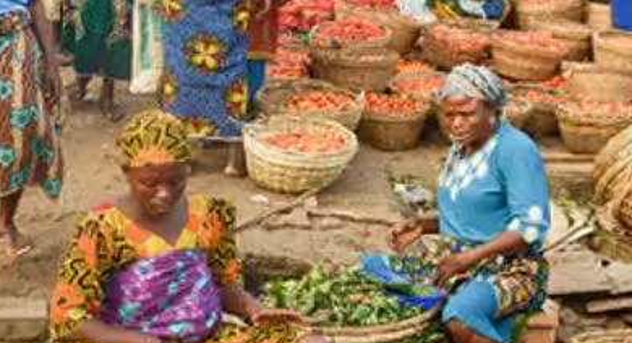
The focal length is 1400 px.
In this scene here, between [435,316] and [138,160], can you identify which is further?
[435,316]

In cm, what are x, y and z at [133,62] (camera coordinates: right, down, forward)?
(-101, -61, 774)

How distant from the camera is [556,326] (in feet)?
17.4

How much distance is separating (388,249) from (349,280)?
137 centimetres

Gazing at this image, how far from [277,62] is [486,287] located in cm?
459

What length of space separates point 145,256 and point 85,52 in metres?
4.09

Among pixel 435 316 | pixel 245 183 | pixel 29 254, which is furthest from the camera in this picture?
pixel 245 183

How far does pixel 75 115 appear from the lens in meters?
8.14

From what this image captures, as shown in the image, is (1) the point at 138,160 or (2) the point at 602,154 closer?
(1) the point at 138,160

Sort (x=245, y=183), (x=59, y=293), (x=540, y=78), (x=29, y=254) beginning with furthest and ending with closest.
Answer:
(x=540, y=78)
(x=245, y=183)
(x=29, y=254)
(x=59, y=293)

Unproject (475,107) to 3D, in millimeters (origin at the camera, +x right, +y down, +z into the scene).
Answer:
(558, -225, 4962)

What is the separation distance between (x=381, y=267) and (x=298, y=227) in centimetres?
138

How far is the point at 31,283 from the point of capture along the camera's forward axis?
5934 millimetres

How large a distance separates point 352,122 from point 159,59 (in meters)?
1.15

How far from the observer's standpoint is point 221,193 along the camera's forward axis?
7.15 metres

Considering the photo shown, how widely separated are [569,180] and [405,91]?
1309mm

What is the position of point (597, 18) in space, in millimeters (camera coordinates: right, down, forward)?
(2145, -1174, 10867)

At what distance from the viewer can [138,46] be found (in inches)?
302

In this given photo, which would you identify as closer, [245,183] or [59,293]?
[59,293]

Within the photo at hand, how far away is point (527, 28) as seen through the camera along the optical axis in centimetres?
1082

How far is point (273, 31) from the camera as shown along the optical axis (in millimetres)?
7386

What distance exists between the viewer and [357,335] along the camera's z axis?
4.78 metres

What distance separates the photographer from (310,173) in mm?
7044
